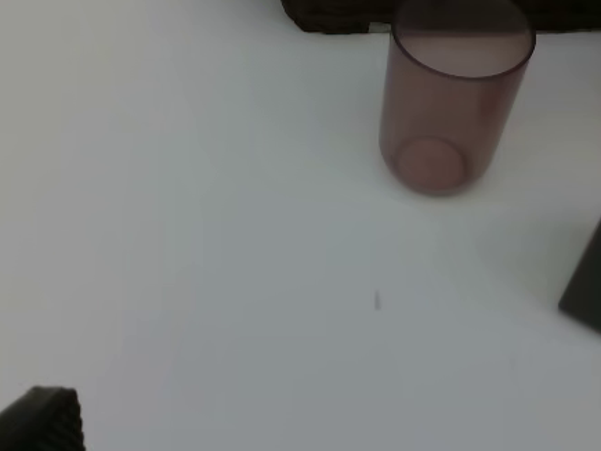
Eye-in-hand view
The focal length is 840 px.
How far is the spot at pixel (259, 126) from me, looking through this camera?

484 millimeters

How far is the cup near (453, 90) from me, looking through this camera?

382 millimeters

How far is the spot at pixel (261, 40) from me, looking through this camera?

524 millimeters

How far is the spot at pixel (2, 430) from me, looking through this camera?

103 millimeters

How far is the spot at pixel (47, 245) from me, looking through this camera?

431 millimeters

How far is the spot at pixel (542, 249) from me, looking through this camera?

440 millimeters

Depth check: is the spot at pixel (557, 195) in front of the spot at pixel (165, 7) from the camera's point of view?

yes

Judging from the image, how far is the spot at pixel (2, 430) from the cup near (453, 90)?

311 millimeters

